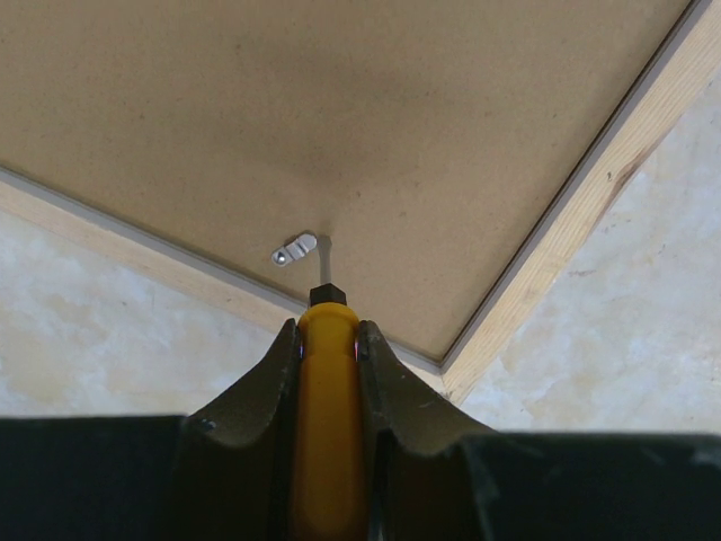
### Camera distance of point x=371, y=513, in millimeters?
About 74 millimeters.

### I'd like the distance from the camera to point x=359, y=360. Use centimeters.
11.0 centimeters.

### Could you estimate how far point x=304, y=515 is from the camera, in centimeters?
Approximately 8.2 centimeters.

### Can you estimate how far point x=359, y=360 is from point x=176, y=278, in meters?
Around 0.143 meters, point to point.

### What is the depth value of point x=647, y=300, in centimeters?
Roughly 21.7 centimeters.

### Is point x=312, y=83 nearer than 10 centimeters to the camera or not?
no

